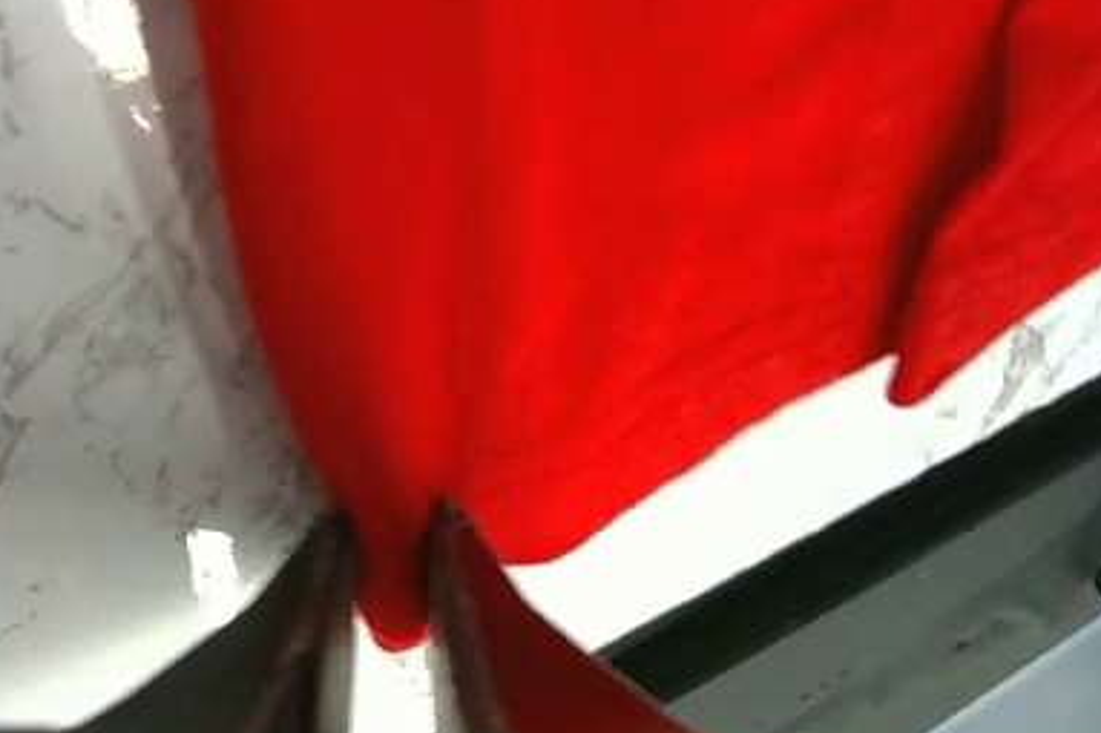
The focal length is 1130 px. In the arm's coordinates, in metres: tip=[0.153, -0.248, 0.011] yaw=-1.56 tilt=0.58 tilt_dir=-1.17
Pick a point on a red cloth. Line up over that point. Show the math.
Red cloth: pixel (685, 61)
Spot straight below the gripper: (386, 539)
Error right in the image: about 0.044 m
Error up in the image: about 0.056 m
Image right, in the arm's axes = (cos(yaw), sin(yaw)) = (cos(-1.56), sin(-1.56)) = (0.011, -1.000)
Image up, in the arm's axes = (-sin(yaw), cos(yaw)) = (1.000, 0.011)
Move = error right * image right + error up * image up = 0.044 * (0.011, -1.000) + 0.056 * (1.000, 0.011) = (0.056, -0.043) m
New position = tip + move = (0.153, -0.248) + (0.056, -0.043) = (0.209, -0.291) m
Length of the move = sqrt(0.056^2 + (-0.043)^2) = 0.071 m
Already lined up (within 0.02 m)? 0.071 >= 0.02, so no
